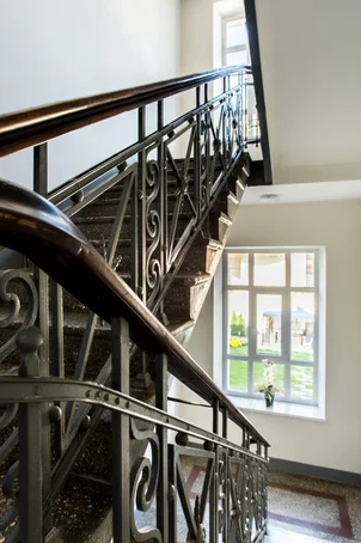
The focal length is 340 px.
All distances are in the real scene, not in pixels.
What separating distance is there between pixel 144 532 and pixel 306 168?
300 cm

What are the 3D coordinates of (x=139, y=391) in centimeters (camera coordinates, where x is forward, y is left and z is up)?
(110, 13, -38)

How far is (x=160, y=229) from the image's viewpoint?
131cm

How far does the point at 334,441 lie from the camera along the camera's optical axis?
13.4 ft

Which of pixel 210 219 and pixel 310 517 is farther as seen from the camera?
pixel 310 517

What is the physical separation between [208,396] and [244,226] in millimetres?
3579

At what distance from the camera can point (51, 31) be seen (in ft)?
7.44

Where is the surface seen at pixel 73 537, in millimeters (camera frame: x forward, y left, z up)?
(783, 244, -604)

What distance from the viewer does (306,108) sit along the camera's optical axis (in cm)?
246

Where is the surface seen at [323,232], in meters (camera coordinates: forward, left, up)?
(4.17, -1.75, 0.48)

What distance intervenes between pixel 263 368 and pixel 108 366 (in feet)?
13.4

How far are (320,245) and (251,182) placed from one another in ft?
5.26

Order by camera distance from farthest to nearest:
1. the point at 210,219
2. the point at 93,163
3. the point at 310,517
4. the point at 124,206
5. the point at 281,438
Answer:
the point at 281,438 → the point at 310,517 → the point at 93,163 → the point at 210,219 → the point at 124,206

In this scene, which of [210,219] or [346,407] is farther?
[346,407]

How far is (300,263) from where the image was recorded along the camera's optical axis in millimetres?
4503

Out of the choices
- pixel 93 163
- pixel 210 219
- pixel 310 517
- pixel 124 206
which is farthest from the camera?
pixel 310 517

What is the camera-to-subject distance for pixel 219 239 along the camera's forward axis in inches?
81.0

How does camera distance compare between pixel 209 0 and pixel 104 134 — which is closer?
pixel 104 134

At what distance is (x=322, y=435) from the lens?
4141 millimetres

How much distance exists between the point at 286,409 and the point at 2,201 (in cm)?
466

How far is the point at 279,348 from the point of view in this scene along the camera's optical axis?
182 inches

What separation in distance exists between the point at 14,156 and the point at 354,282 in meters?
3.75

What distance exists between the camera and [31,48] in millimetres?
2098
